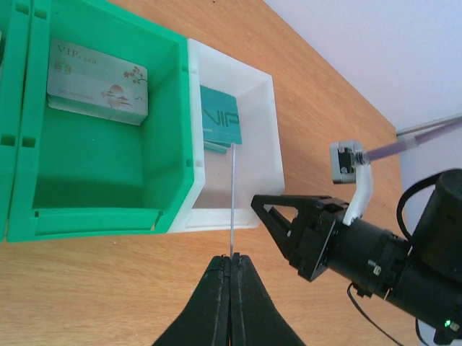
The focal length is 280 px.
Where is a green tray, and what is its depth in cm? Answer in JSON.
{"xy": [95, 176], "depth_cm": 25.8}
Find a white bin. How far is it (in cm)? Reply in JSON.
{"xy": [196, 210], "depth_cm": 26.3}
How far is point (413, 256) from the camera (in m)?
0.23
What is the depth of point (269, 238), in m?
0.40
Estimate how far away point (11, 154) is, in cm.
15.8
